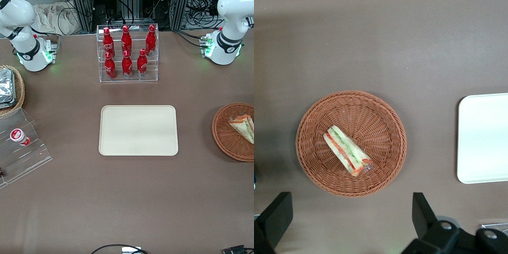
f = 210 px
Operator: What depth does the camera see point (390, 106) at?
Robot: 57.9 centimetres
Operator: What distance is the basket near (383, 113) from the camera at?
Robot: 54.4 centimetres
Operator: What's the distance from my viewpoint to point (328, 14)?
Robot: 52.3 centimetres
